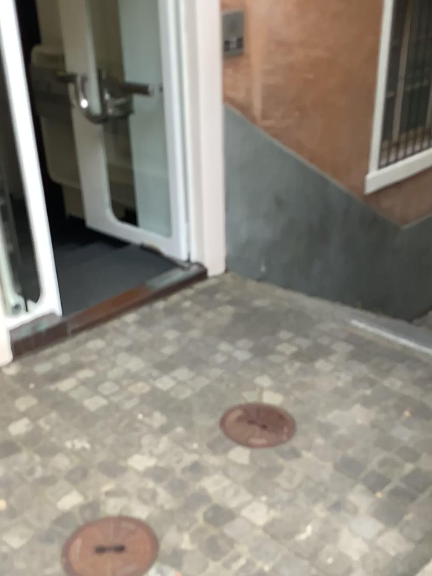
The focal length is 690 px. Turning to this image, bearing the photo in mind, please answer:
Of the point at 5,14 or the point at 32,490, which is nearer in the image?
the point at 32,490

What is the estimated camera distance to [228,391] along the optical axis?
3.00 meters

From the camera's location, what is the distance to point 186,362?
323 cm

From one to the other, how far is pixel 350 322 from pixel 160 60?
5.66ft

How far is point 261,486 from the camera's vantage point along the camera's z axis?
2.42 metres

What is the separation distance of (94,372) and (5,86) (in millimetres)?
1310

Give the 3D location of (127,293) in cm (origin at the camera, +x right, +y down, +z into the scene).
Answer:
(-49, 3, 377)

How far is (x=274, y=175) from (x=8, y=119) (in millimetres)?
1773

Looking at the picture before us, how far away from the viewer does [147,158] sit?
413cm

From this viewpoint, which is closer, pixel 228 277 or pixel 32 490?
pixel 32 490

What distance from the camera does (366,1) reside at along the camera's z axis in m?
4.49

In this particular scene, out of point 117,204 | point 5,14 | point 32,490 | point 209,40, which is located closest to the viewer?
point 32,490

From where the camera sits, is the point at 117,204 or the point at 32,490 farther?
the point at 117,204

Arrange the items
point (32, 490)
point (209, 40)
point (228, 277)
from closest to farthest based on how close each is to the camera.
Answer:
point (32, 490) < point (209, 40) < point (228, 277)

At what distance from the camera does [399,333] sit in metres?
3.58

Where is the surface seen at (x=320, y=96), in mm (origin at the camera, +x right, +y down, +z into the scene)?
(659, -1204, 4378)

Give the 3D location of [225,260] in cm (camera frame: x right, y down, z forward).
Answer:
(6, -17, 417)

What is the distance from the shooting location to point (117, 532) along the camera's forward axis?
2.21 meters

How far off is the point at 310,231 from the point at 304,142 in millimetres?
638

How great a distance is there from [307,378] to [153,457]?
86 centimetres

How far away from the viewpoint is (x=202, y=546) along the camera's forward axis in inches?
85.3

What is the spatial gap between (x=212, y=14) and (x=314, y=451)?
220 cm

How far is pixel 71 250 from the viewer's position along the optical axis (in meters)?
4.61
